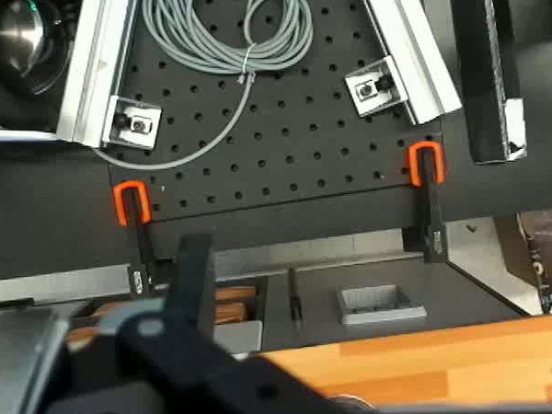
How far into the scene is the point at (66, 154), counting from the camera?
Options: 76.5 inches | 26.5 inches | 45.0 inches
26.5 inches
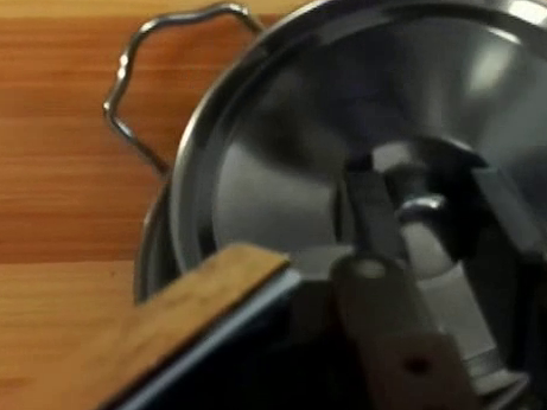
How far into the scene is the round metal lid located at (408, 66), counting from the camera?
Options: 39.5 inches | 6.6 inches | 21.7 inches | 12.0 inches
6.6 inches
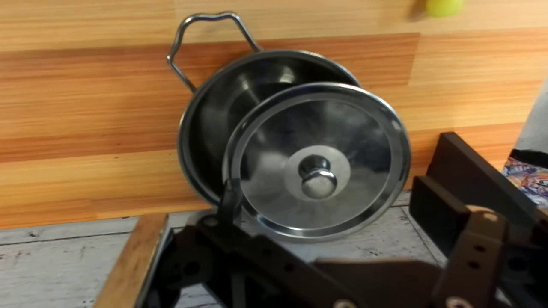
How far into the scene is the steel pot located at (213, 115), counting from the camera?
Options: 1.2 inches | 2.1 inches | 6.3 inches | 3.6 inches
6.3 inches
